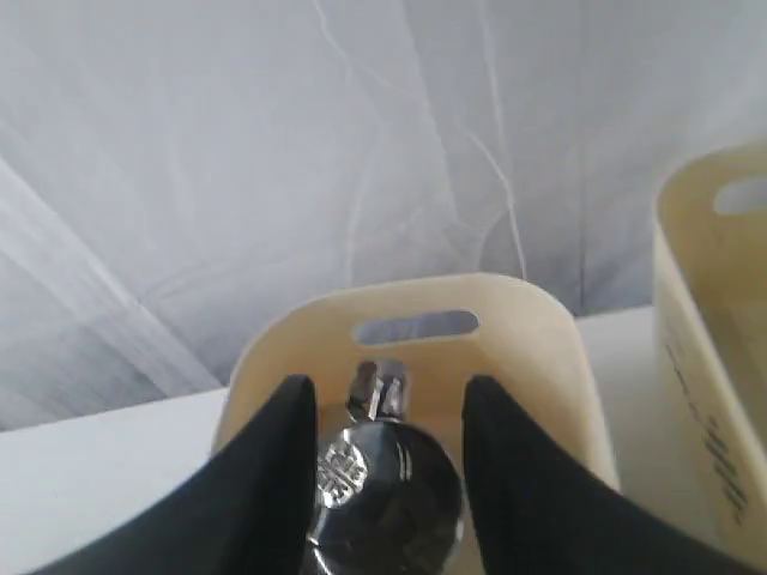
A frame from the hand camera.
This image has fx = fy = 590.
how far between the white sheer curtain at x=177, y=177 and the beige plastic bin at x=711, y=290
Roughly 37.1 centimeters in a straight line.

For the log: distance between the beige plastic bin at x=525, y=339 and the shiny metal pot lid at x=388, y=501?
Around 12.6 centimeters, point to point.

